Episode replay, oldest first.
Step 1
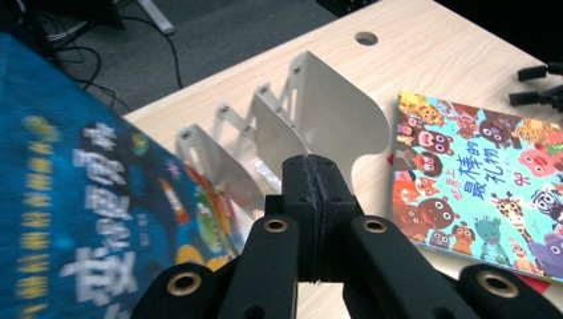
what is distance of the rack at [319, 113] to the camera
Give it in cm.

37.6

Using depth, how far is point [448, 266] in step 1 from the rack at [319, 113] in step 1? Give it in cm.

25.9

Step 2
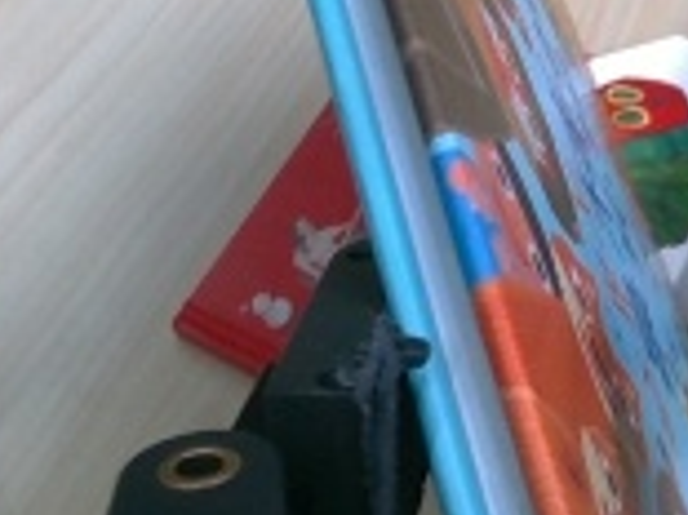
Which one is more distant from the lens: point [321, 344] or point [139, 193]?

point [139, 193]

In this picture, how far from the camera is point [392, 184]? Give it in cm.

8.5

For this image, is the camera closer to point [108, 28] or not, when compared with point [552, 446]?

Nope.

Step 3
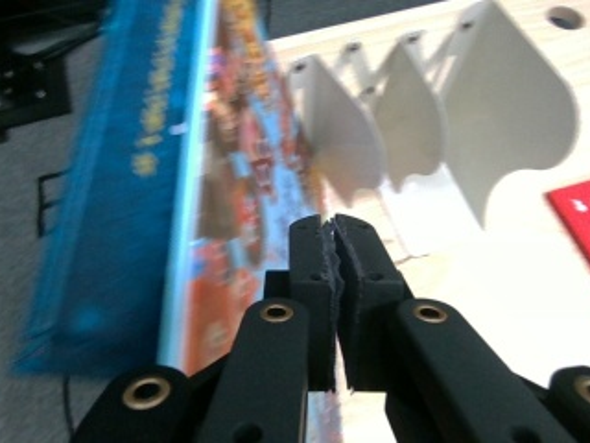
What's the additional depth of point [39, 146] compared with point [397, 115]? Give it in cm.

89.0

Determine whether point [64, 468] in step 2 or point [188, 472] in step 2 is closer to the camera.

point [188, 472] in step 2

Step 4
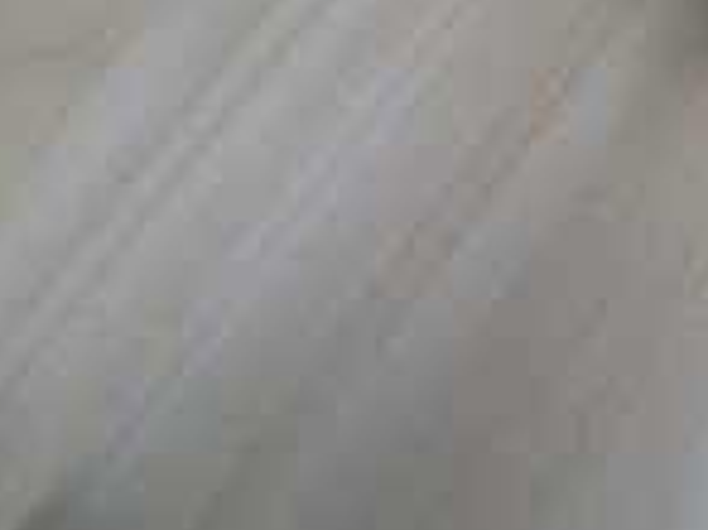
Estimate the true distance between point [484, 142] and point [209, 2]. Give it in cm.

3.9

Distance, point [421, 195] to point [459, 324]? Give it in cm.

1.7

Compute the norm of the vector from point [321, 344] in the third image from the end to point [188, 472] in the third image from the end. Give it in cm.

1.5

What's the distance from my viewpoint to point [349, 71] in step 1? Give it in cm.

55.9

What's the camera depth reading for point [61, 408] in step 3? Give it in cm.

92.2

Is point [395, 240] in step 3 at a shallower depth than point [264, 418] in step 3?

Nope.

